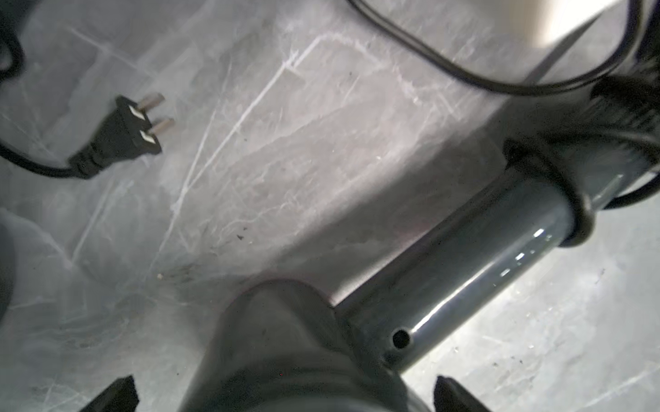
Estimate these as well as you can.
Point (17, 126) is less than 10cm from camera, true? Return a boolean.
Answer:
False
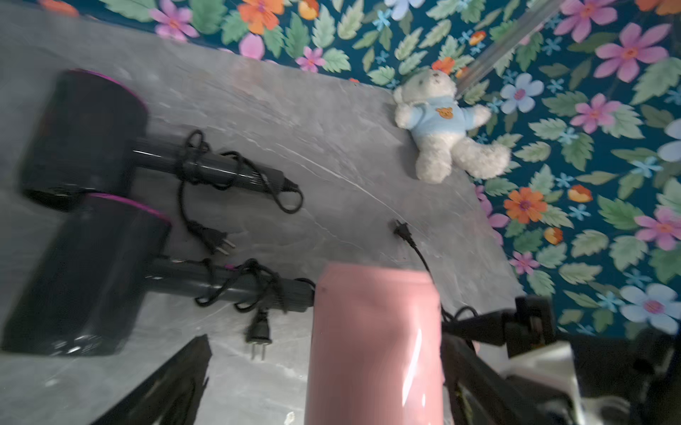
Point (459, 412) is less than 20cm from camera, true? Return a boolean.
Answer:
True
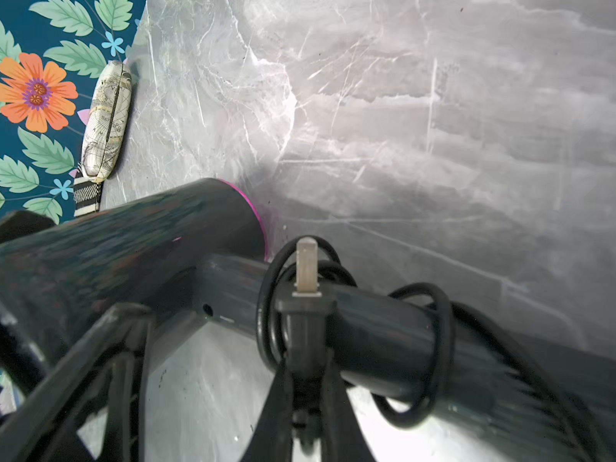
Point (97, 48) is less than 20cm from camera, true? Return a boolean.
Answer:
False
